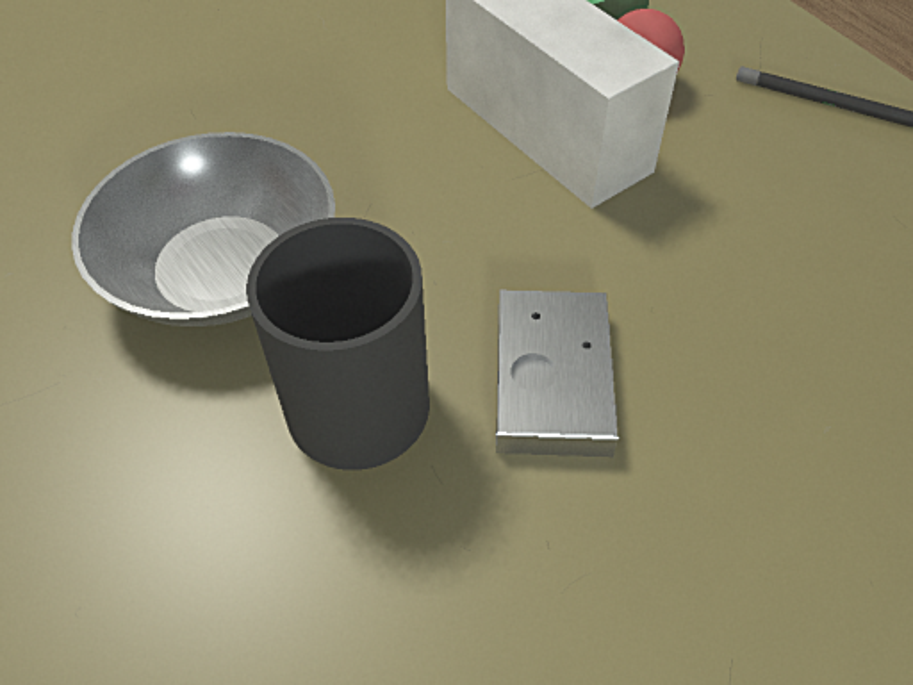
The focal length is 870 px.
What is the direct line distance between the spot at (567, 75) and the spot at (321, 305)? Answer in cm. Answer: Approx. 17.3 centimeters
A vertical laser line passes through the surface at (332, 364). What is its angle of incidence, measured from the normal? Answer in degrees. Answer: Approx. 90 deg
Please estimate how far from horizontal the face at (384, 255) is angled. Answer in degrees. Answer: Approx. 90 deg
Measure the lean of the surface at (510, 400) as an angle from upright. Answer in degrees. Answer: Approx. 90 deg
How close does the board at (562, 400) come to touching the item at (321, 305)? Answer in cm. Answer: Approx. 3.1 centimeters
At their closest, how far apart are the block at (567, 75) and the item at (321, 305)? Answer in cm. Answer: Approx. 14.2 centimeters
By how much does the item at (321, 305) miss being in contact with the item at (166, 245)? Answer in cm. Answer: Approx. 1.9 centimeters
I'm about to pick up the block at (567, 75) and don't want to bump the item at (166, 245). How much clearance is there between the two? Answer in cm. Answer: Approx. 11.9 centimeters
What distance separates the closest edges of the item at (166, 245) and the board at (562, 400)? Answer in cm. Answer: Approx. 8.6 centimeters
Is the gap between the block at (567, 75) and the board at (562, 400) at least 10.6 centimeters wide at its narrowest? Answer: No
